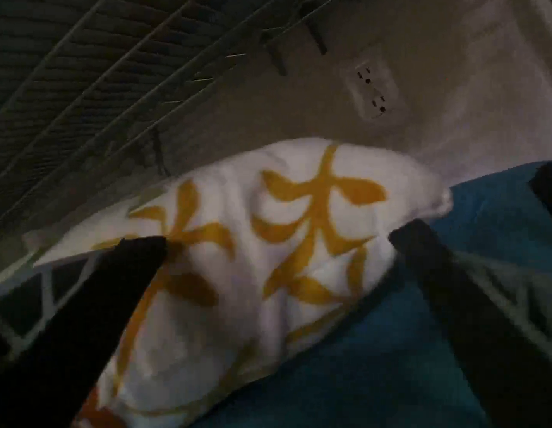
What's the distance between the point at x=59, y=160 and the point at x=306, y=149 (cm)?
52.0 cm

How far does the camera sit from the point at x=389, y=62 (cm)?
44.9 cm

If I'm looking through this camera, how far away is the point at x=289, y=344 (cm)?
14.7 cm

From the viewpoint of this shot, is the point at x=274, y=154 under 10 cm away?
no

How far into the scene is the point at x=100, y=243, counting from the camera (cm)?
13.4 cm

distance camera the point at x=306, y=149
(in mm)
144 mm

